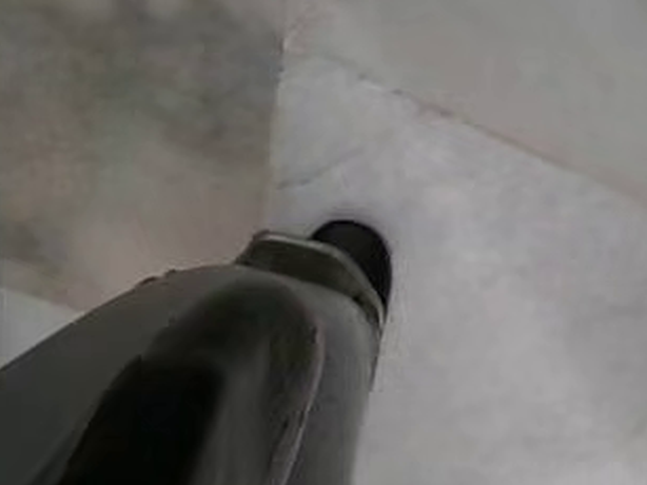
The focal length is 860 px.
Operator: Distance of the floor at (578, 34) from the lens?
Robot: 595 millimeters.
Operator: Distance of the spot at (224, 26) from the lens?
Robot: 617 millimeters.
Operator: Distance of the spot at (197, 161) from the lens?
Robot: 627 millimeters.
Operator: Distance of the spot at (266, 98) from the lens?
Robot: 619 millimeters.
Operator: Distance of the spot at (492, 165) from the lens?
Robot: 608 millimeters.
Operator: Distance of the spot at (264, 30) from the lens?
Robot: 615 millimeters.
